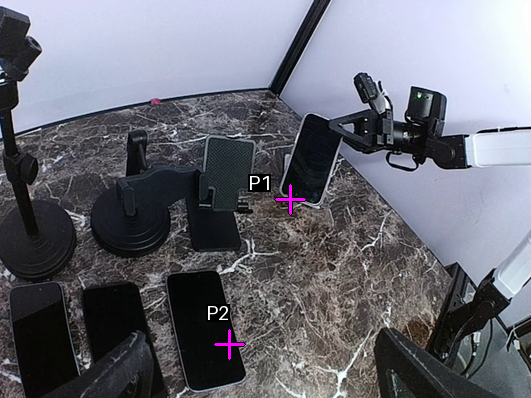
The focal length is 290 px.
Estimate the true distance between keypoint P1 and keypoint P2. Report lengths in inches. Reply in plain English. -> About 11.2 inches apart.
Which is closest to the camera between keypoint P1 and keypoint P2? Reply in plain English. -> Keypoint P2.
